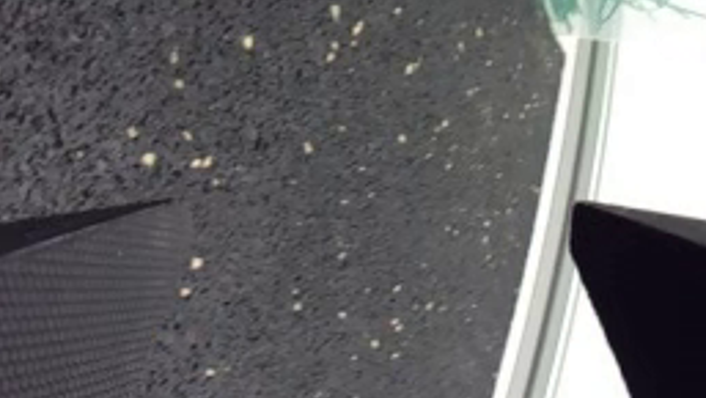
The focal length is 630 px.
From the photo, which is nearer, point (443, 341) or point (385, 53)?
point (385, 53)

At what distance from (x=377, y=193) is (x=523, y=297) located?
0.998 feet

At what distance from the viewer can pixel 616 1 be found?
454 millimetres

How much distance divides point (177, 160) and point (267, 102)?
4.7 cm

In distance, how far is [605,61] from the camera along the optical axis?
62.0cm

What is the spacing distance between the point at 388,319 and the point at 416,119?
0.354 feet

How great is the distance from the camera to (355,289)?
29.9 centimetres

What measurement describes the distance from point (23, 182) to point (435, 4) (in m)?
0.246

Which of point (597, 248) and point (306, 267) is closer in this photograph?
point (597, 248)

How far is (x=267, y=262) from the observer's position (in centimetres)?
24.6

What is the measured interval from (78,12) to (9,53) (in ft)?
0.083

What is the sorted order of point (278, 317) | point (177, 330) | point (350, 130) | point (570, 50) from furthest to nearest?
point (570, 50) → point (350, 130) → point (278, 317) → point (177, 330)

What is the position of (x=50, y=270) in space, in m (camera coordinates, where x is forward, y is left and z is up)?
(0.066, 0.034, -0.010)

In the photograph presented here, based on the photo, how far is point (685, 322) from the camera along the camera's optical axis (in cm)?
6.9

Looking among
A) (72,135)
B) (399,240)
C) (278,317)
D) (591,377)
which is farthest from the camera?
(591,377)

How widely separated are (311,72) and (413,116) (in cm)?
8.9

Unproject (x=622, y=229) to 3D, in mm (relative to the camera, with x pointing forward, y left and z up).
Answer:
(84, -38, -6)

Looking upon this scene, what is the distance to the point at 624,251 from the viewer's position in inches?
3.29

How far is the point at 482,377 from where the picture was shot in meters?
0.453

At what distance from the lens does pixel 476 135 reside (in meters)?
0.396

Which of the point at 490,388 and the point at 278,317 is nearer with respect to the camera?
the point at 278,317

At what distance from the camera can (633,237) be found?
0.264 ft

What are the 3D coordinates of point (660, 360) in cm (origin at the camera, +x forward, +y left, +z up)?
(7.6, -4.0, -2.4)
